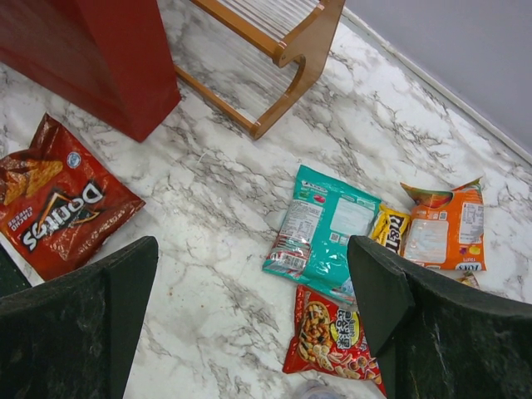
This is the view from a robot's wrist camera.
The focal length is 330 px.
1. Give the pixel coordinates of a small red packet.
(332,337)
2. teleop check: sideways distance from claw to the orange packet at (440,229)? I need it in centimetres. Round it. Say it as you would aloud.
right by twenty-six centimetres
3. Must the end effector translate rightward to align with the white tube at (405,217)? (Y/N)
can't see any white tube
4. What's the distance from my viewpoint to the teal packet? I need it in centimetres. Round it. Say it as you would aloud.
forty-seven centimetres
